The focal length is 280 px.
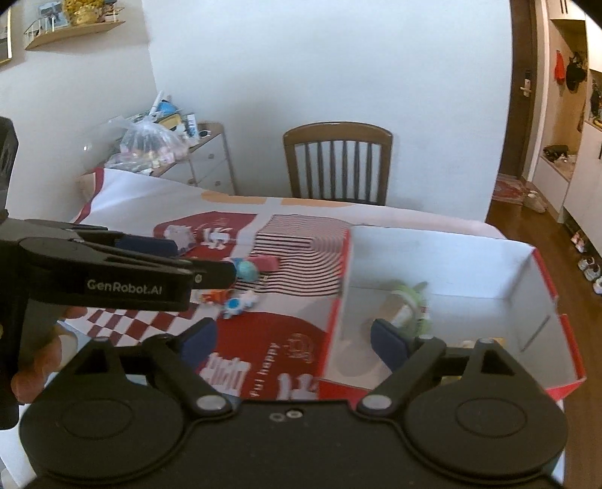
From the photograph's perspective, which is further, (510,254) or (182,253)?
(182,253)

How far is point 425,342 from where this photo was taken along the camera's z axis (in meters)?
0.09

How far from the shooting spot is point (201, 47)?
0.93m

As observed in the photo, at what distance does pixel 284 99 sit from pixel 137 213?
2.483 feet

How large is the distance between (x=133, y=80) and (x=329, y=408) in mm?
1416

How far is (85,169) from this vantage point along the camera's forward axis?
76.8 centimetres

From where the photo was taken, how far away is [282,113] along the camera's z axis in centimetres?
108.0

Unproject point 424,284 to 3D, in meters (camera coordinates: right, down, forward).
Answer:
(0.184, 0.040, 0.370)

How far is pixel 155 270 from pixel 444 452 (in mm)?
118

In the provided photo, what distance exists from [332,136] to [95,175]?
91.6 centimetres

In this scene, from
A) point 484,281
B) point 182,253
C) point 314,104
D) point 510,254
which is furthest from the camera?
point 314,104

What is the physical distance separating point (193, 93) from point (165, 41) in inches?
12.94

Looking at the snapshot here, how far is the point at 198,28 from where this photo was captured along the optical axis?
34.03 inches

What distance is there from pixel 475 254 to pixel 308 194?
3.217 feet

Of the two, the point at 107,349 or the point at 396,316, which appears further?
the point at 396,316

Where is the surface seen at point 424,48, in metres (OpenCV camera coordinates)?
(0.482, -0.782, 0.748)

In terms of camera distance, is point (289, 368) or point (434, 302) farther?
point (434, 302)

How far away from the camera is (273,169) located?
49.90 inches

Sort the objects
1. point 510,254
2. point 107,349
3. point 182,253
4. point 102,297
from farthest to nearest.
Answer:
point 182,253 → point 510,254 → point 102,297 → point 107,349

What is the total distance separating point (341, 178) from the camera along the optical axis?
1.20 meters

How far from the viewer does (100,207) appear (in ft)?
2.38

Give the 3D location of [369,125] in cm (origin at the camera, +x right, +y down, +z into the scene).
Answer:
(29.3, -52.2, 100.1)

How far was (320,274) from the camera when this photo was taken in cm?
43.3
